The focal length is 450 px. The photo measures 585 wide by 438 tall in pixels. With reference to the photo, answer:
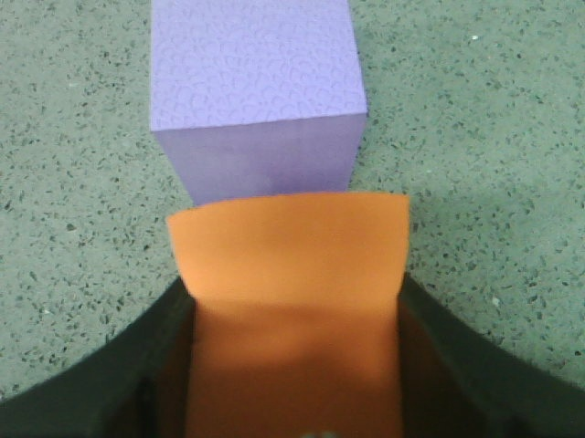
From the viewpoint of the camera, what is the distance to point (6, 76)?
202 mm

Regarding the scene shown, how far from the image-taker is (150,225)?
175 mm

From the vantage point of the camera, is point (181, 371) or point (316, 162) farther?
point (316, 162)

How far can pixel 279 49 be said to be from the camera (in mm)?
132

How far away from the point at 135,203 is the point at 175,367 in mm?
104

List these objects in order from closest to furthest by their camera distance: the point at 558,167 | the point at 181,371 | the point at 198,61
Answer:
the point at 181,371
the point at 198,61
the point at 558,167

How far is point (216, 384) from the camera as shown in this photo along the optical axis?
9.9cm

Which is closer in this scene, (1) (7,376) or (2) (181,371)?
(2) (181,371)

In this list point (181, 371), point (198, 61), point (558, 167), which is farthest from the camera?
point (558, 167)

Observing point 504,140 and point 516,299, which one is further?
point 504,140

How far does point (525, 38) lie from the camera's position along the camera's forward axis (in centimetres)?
20.6

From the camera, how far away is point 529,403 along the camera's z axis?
0.065 meters

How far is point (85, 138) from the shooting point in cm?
19.0

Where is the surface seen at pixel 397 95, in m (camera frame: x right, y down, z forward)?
(0.045, -0.045, 0.195)

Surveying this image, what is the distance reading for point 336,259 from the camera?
10.1 centimetres

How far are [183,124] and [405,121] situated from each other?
0.340ft

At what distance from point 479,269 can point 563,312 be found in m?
0.031

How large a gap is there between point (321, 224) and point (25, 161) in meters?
0.146

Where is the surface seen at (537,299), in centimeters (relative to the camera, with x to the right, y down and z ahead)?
(8.8, 3.6, 16.2)

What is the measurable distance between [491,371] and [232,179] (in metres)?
0.103

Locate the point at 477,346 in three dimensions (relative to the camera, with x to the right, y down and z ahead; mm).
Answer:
(33, 26, 81)

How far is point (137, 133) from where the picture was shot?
0.190m

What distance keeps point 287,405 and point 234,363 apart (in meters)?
0.014
